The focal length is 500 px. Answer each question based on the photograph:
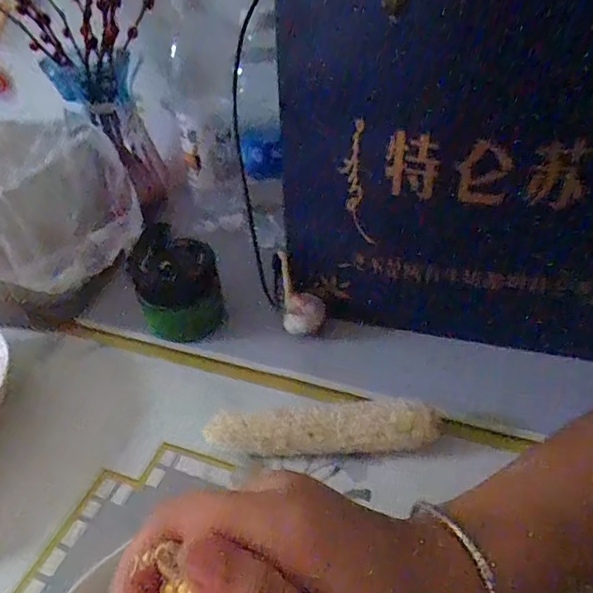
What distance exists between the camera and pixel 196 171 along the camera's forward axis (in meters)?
0.536

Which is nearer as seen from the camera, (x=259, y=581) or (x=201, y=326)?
(x=259, y=581)

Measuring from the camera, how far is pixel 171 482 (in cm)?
33.7

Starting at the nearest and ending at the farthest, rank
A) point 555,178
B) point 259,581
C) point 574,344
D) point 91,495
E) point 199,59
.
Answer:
point 259,581 < point 555,178 < point 91,495 < point 574,344 < point 199,59

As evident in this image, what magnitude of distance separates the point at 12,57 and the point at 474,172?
62.5 cm

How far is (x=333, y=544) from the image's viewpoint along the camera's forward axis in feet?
0.589

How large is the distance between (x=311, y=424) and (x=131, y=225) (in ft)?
0.793

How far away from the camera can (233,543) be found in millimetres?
161

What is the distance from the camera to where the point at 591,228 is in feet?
1.057

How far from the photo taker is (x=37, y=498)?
339mm

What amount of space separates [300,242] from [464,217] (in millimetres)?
135

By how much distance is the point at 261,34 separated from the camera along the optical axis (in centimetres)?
41.5

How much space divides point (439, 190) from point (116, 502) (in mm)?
294

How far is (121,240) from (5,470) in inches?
7.65

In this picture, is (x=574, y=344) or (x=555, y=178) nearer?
(x=555, y=178)

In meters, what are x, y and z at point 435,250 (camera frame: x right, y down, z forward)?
(0.101, -0.033, 0.363)

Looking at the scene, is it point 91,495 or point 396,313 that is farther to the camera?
point 396,313

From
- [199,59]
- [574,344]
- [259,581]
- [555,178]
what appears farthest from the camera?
[199,59]

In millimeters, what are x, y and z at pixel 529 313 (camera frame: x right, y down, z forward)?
(179, 13, 384)

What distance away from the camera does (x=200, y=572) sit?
153 mm

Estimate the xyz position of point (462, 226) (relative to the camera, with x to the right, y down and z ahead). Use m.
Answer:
(0.113, -0.047, 0.342)

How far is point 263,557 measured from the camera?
16.1 cm

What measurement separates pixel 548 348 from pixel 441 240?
0.137 metres
